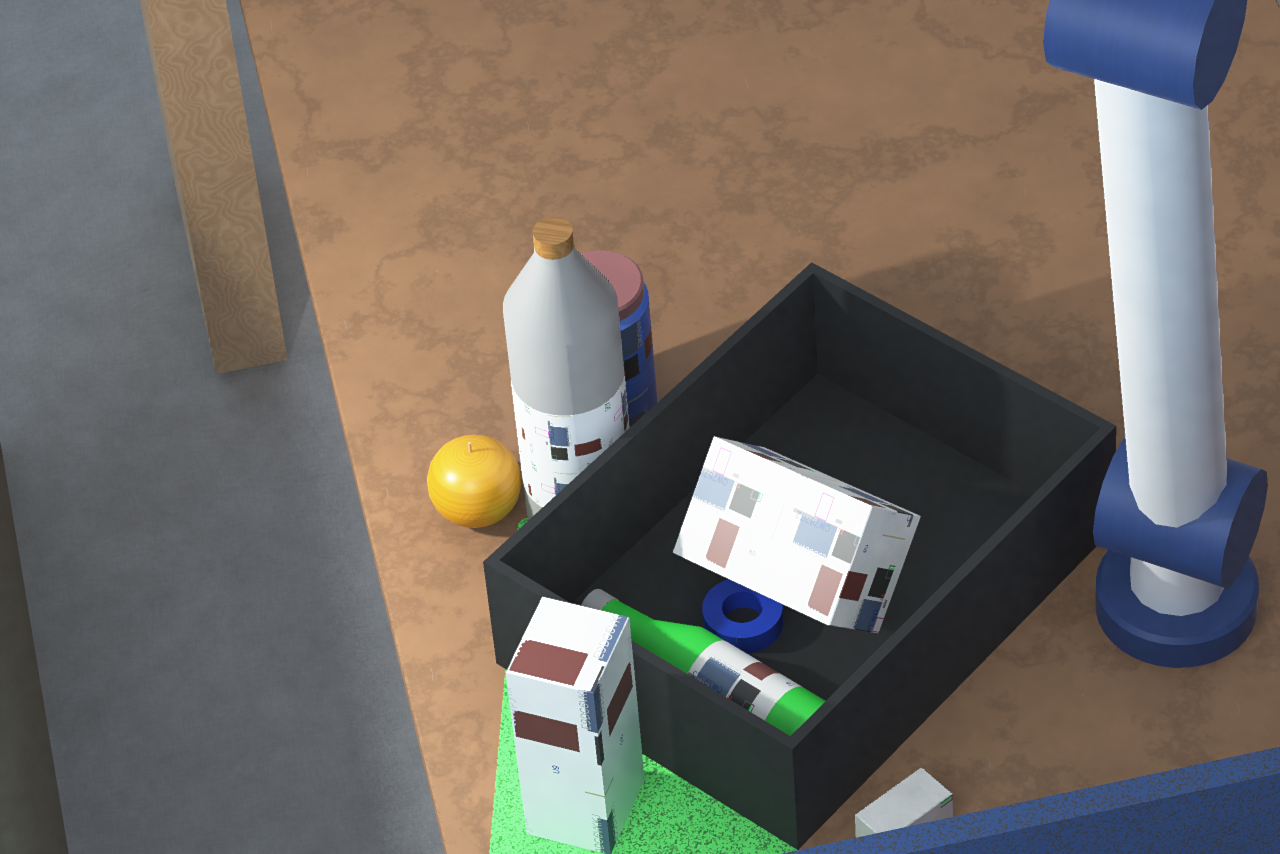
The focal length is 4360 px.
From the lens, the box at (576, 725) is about 3.15 meters away.
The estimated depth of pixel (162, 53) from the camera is 4.40 meters.
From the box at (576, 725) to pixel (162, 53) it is 1.44 meters.
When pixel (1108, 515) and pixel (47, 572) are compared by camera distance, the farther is pixel (47, 572).
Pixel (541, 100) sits 3.83 meters from the camera.
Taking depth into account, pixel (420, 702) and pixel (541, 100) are 0.68 meters apart.
